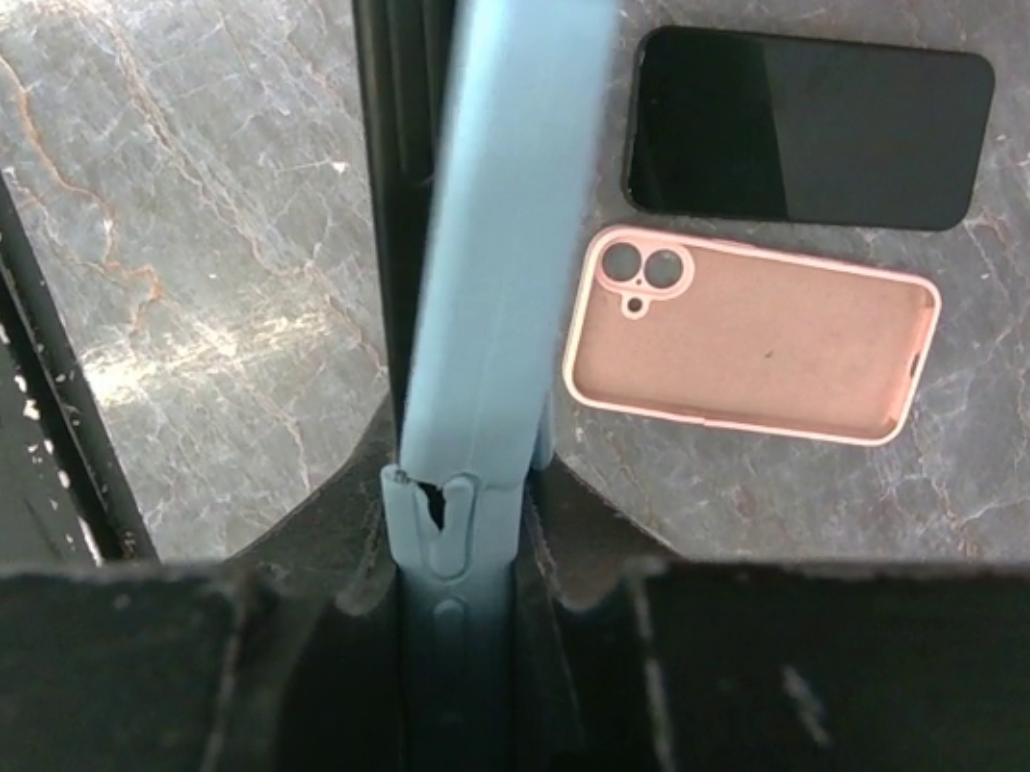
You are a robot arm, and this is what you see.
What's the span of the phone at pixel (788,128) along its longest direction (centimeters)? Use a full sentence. The estimate for the length of the phone at pixel (788,128) is 14.6 cm.
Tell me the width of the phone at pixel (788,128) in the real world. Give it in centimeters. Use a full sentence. The physical width of the phone at pixel (788,128) comes out to 7.0 cm.
